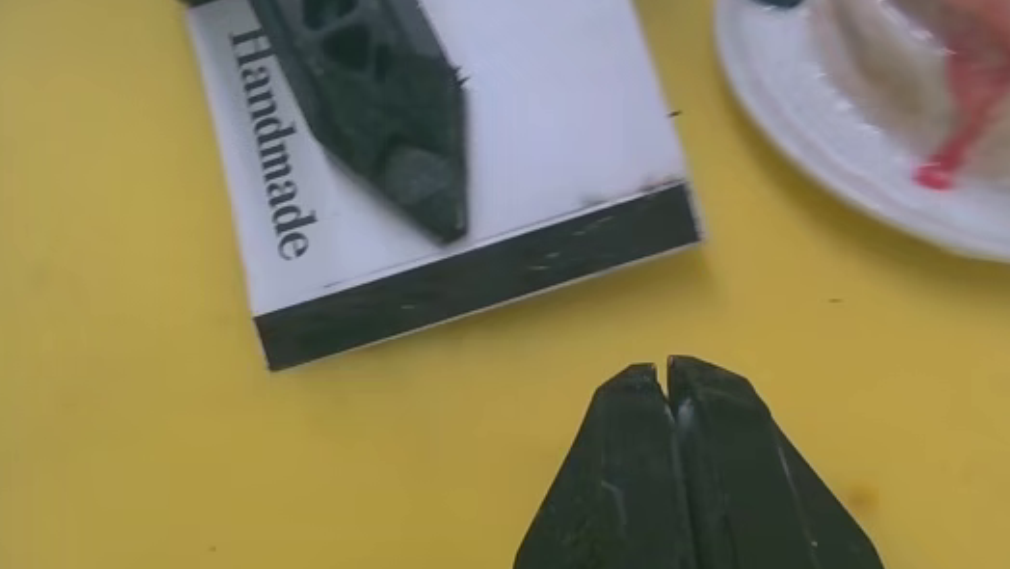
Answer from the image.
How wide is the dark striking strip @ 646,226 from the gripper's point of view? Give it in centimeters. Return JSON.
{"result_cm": 1.0}
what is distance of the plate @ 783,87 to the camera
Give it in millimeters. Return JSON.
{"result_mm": 160}
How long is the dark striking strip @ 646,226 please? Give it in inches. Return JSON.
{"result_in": 3.1}
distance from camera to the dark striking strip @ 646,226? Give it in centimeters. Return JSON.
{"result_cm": 13.7}
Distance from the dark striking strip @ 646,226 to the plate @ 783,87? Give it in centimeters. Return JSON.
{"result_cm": 5.0}
